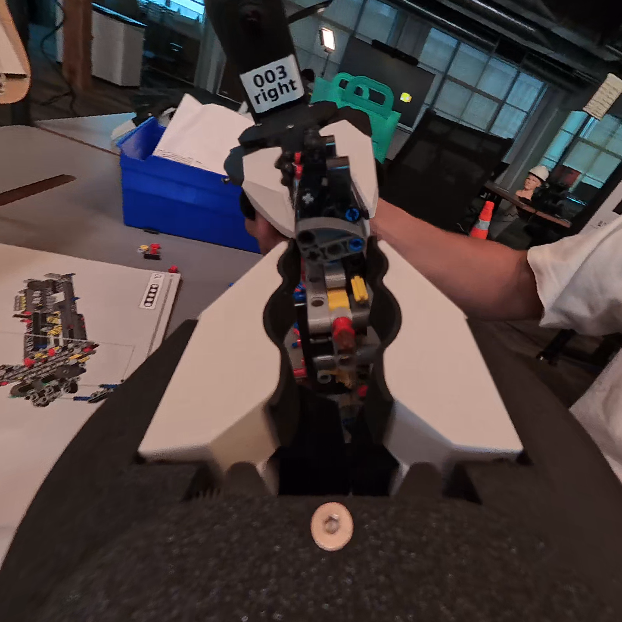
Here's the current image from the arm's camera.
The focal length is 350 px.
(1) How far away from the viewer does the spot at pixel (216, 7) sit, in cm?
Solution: 19.2 centimetres
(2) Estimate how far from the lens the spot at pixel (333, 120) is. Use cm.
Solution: 21.5 centimetres
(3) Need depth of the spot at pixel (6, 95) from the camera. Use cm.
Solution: 34.4 centimetres
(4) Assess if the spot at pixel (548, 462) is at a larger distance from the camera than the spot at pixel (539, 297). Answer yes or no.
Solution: No
